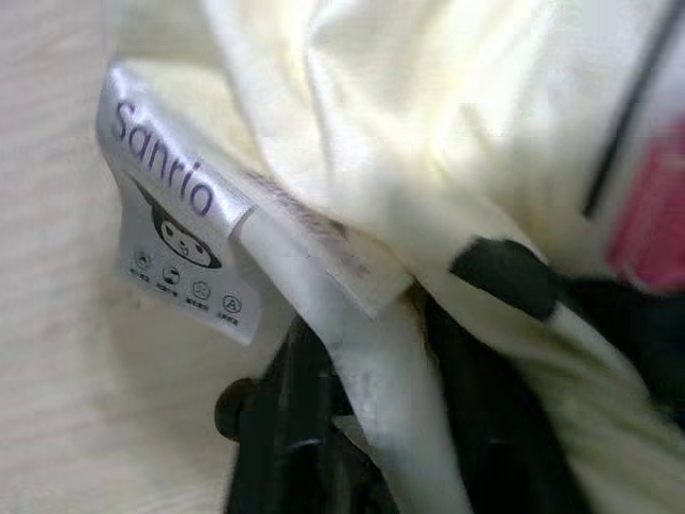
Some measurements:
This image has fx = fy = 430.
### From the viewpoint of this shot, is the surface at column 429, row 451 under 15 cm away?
yes

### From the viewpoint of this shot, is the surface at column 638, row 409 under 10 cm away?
yes

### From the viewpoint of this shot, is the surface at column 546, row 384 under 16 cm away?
yes

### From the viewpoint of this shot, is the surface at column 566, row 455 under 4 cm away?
no

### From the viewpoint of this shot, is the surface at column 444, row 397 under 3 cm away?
no

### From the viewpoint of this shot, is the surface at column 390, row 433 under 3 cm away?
no

